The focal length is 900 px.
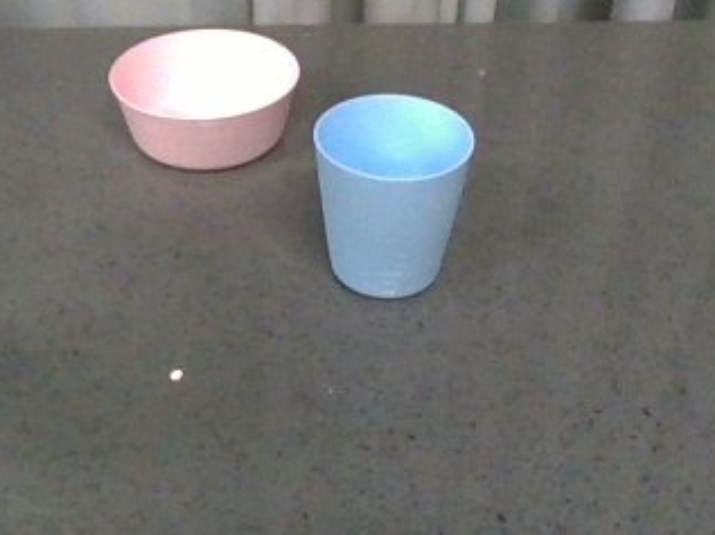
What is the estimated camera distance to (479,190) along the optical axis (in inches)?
21.54

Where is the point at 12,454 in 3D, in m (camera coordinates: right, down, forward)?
(-0.146, 0.079, 0.376)

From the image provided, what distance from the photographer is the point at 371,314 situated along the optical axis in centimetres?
45.6

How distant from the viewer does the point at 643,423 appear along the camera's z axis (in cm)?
41.1

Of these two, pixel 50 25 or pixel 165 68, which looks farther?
pixel 50 25

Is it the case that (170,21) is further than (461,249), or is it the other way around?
(170,21)

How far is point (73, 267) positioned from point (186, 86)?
185 millimetres

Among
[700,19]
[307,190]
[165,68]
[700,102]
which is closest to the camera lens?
[307,190]

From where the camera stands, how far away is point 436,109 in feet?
1.500

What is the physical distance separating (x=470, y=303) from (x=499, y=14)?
1.224 feet

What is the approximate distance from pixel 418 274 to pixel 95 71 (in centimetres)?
33.3

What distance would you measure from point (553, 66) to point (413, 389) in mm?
355

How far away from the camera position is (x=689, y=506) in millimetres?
379

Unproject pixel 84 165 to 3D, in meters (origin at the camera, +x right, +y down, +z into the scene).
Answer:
(-0.171, -0.063, 0.549)

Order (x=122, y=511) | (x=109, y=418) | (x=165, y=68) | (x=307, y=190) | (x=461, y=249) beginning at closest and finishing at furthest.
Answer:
(x=122, y=511), (x=109, y=418), (x=461, y=249), (x=307, y=190), (x=165, y=68)

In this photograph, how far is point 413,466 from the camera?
0.386 meters

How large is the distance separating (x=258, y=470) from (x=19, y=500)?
9.7 centimetres

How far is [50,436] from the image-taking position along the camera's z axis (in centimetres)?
38.5

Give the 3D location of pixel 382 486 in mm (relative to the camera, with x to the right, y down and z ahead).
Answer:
(9, 88, 377)

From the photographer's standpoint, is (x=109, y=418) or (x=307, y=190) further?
(x=307, y=190)

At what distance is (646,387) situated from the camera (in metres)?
0.428

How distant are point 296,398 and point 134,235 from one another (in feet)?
0.491

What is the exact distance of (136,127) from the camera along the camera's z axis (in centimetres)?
54.4
